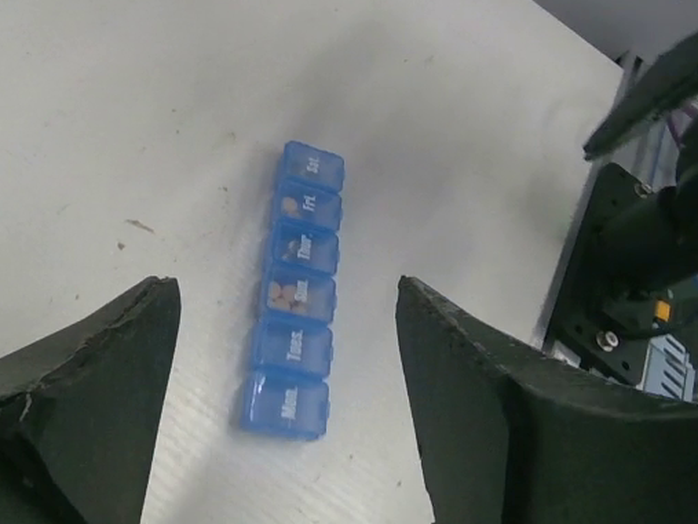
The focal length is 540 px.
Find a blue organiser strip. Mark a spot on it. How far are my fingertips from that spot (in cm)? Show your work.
Where the fingertips would meet: at (284, 290), depth ≈ 14.9 cm
Blue organiser strip: at (291, 350), depth ≈ 26.8 cm
Forward = object depth − fingertip depth = 26.8 − 14.9 = 11.9 cm
Right of the fingertips ≈ 0.3 cm
Down from the fingertips ≈ 4.4 cm
Total distance = √(forward² + right² + down²) = √(11.9² + 0.3² + 4.4²) = 12.7 cm
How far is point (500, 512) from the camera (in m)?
0.075
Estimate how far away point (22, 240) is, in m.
0.272
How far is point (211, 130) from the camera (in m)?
0.345
